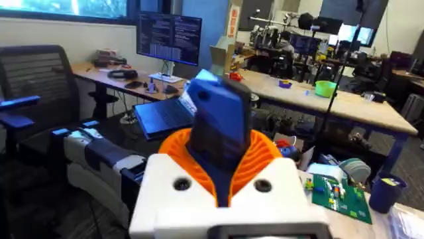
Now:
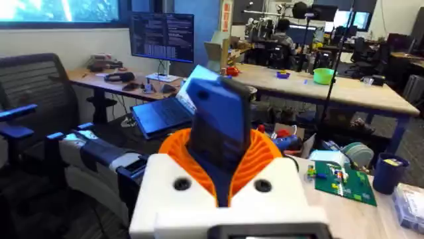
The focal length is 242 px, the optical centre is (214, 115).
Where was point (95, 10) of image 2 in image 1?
[101, 5]
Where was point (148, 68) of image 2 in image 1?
[152, 68]
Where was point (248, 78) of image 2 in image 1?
[250, 85]
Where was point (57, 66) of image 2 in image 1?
[62, 58]
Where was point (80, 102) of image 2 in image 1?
[81, 96]
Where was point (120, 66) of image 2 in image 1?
[124, 63]
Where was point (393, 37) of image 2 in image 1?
[396, 55]
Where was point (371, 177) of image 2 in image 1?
[368, 195]
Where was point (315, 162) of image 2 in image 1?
[313, 175]
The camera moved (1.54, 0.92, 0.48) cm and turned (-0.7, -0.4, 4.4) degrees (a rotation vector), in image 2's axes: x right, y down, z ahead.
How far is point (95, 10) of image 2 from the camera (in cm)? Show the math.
Same point in image 1: (101, 5)
Lens distortion: small
With the camera's turn undone = (101, 5) rotated by (0.7, 0.4, -4.4) degrees = (94, 11)
Parallax in x = 94 − 95 = -1 px, too small to triangulate
Depth by eye ≈ 232.7 cm
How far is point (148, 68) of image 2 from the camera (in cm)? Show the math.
Same point in image 1: (152, 68)
Lens distortion: small
With the camera's turn undone = (152, 68) rotated by (0.7, 0.4, -4.4) degrees = (150, 70)
Parallax in x = 150 − 148 = 2 px, too small to triangulate
Depth by eye ≈ 297.5 cm
